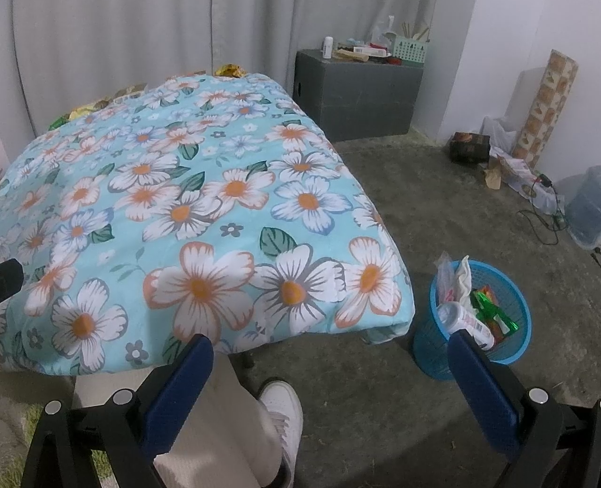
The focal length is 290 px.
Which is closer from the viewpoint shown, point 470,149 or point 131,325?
point 131,325

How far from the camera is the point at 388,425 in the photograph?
504 millimetres

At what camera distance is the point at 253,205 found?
0.717 ft

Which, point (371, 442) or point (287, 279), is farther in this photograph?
point (371, 442)

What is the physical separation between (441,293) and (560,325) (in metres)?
0.63

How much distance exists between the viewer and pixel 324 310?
17.6 centimetres

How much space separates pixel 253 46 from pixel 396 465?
1461 mm

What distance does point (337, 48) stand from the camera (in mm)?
1112

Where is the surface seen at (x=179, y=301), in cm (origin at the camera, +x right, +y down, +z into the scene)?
(-7.3, 3.4, 16.1)

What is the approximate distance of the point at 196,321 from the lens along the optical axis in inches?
6.20

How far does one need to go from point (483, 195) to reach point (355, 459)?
114.4cm

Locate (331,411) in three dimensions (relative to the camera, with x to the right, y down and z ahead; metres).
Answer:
(0.059, 0.351, 0.531)

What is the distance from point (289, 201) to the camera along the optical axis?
0.23 meters

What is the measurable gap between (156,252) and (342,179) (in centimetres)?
16.6

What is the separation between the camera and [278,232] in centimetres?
20.0

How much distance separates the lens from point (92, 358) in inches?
5.69

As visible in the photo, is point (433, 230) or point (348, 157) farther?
point (348, 157)

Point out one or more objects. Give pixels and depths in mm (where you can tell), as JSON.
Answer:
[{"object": "grey cabinet", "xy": [360, 95], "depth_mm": 1144}, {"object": "water jug", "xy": [596, 204]}, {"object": "blue trash basket", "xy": [475, 317]}]
